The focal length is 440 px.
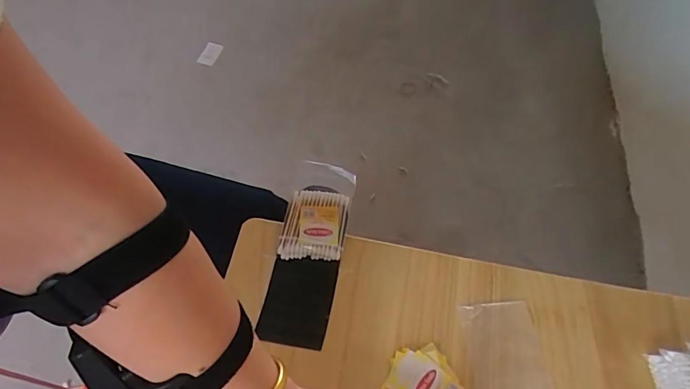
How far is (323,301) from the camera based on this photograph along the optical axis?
41.0 centimetres

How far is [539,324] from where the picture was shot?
1.360 feet

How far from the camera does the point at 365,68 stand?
1.26m

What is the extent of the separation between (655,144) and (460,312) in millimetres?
1286

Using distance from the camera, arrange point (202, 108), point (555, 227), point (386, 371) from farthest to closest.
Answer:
1. point (202, 108)
2. point (555, 227)
3. point (386, 371)

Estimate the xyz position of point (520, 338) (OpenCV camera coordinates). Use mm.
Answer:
(159, 132, 406)

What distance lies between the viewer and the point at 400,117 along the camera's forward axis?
1126mm

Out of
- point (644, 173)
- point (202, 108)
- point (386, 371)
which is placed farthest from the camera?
point (644, 173)

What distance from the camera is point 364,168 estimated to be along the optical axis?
1.12 metres

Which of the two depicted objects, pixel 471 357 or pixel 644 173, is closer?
pixel 471 357

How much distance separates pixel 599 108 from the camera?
1159 millimetres

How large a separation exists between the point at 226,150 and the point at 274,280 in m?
0.92

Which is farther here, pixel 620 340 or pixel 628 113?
pixel 628 113

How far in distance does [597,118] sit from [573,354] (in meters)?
0.92

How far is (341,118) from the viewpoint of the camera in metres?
1.12

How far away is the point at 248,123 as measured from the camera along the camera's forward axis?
1.22 m

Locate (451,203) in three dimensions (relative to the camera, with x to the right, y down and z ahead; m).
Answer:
(0.262, 0.024, 1.106)

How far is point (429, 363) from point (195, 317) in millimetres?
238

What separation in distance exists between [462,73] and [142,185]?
1196 mm

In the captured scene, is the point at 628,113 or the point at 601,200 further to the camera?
the point at 628,113

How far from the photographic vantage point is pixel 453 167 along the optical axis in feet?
3.67

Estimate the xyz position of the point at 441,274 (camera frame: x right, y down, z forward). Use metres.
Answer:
(0.093, 0.079, 0.434)

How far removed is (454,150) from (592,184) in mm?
328
